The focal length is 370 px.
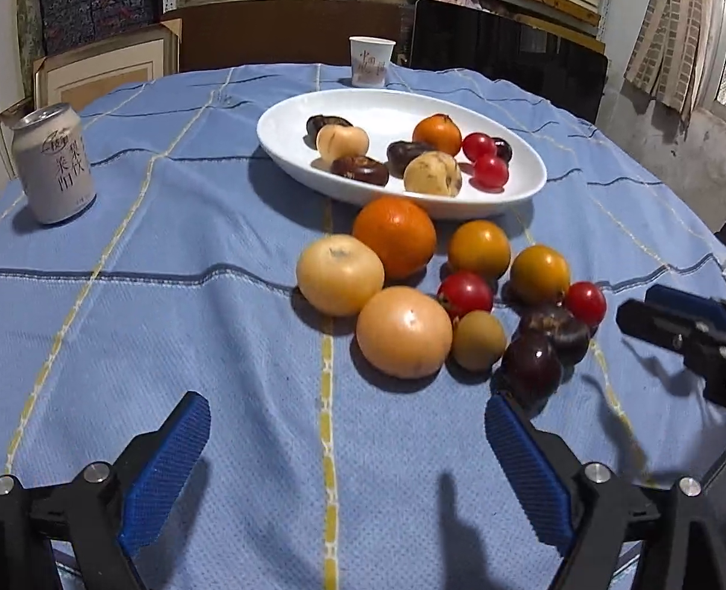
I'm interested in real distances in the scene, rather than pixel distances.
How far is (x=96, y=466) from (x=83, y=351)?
0.386ft

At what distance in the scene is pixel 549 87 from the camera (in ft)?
4.275

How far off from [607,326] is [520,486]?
0.171m

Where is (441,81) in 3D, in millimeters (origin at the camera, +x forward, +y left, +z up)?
(632, -159, 420)

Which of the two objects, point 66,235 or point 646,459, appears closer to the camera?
point 646,459

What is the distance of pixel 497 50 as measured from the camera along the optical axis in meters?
1.168

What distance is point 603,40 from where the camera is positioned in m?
1.206

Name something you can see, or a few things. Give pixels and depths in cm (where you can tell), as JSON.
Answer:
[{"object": "white drink can", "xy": [53, 165], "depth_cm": 19.1}, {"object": "paper cup", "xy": [371, 60], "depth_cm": 48.9}, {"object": "white oval plate", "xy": [291, 153]}]

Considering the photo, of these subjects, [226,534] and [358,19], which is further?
[358,19]

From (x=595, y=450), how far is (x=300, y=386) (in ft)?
0.481

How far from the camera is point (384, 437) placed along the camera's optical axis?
0.145 m

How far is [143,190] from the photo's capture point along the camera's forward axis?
0.258 metres

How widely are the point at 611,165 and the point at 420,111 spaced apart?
0.299 meters

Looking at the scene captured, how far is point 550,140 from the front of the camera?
1.430ft

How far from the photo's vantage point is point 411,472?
0.442 feet

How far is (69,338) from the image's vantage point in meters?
0.154

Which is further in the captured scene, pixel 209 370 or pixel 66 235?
pixel 66 235

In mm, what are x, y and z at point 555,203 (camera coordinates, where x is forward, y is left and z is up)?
(315, -185, 87)
